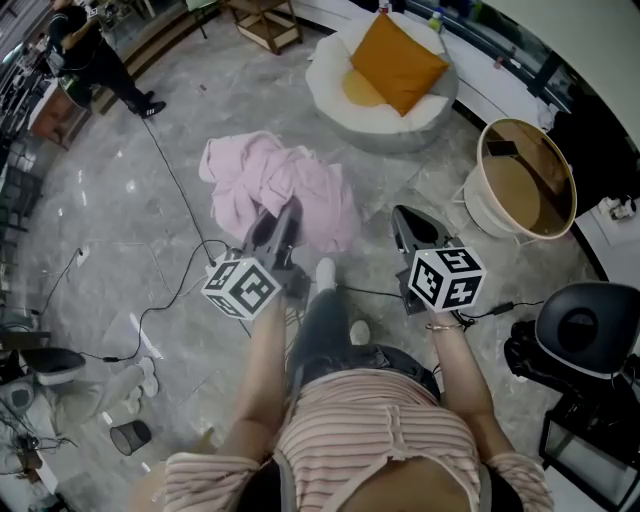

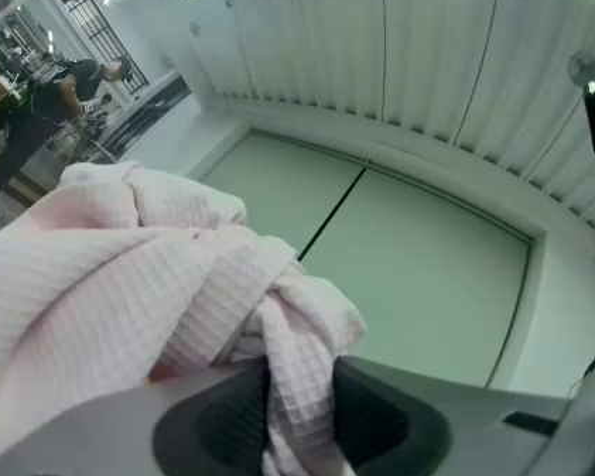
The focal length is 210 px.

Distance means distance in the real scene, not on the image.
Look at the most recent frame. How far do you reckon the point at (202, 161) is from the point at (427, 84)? I get 8.1ft.
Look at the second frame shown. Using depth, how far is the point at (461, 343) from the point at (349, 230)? Just about 4.0ft.
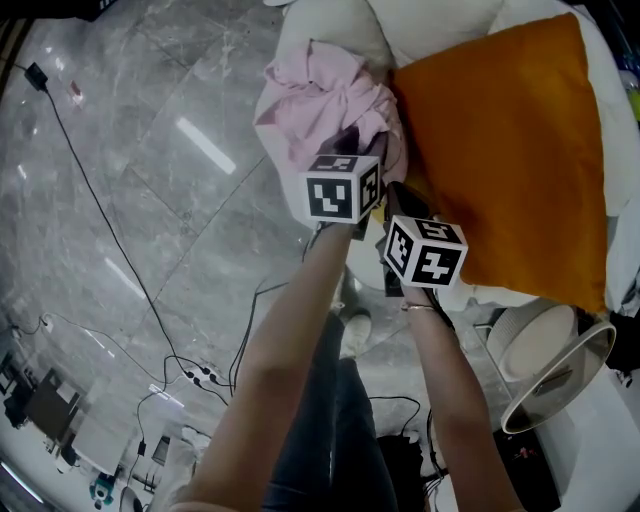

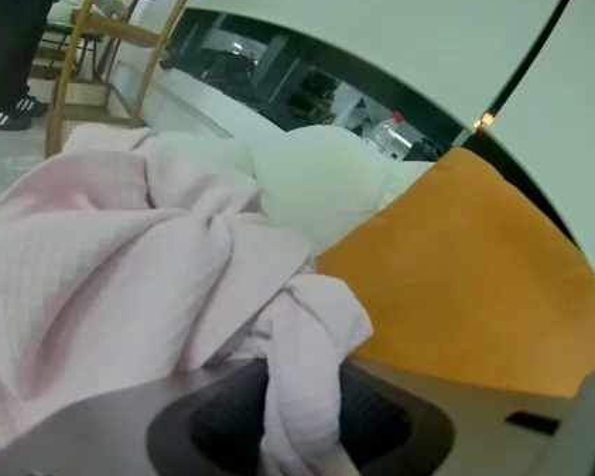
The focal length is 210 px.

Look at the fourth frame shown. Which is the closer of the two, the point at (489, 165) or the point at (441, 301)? Should be the point at (441, 301).
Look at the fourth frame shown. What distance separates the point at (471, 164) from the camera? Roughly 0.8ft.
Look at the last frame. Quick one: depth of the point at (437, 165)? I'd say 0.8ft.
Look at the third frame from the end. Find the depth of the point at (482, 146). 4.6ft.
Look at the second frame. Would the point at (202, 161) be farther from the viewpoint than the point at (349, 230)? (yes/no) Yes.
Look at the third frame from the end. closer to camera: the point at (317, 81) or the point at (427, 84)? The point at (427, 84) is nearer.
